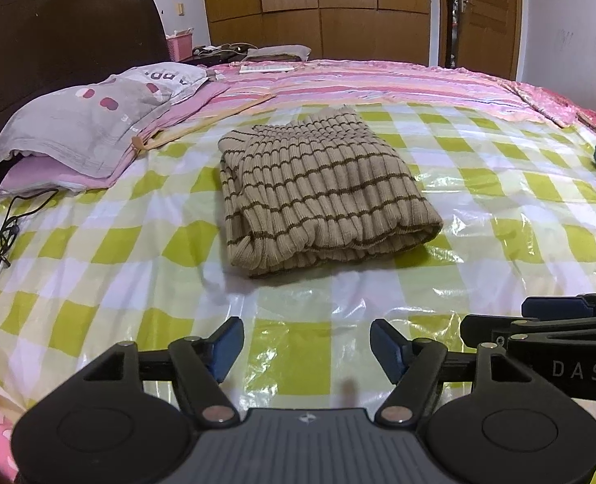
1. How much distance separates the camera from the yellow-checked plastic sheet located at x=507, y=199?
About 299 millimetres.
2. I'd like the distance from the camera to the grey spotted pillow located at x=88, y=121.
About 406 millimetres.
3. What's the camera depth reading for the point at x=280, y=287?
About 237 millimetres.
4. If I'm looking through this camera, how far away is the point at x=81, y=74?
About 676 millimetres.
